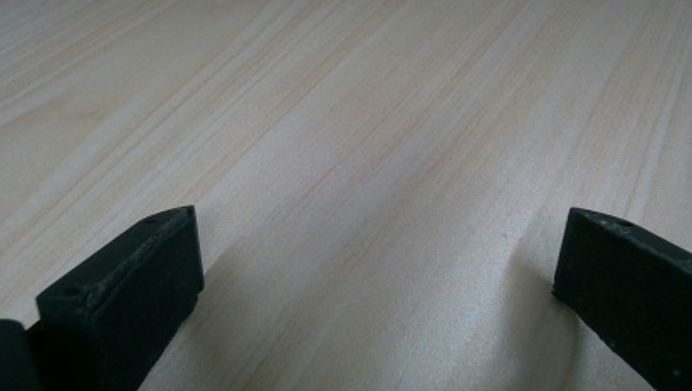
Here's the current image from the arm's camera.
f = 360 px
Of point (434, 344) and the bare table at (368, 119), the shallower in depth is point (434, 344).
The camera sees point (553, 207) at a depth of 11 cm.
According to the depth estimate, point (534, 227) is 10 cm from the camera.
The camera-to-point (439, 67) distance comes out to 13 cm.
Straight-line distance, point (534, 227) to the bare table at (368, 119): 6 cm.
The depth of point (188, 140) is 12 cm.
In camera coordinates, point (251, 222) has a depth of 10 cm.
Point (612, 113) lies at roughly 12 cm from the camera.
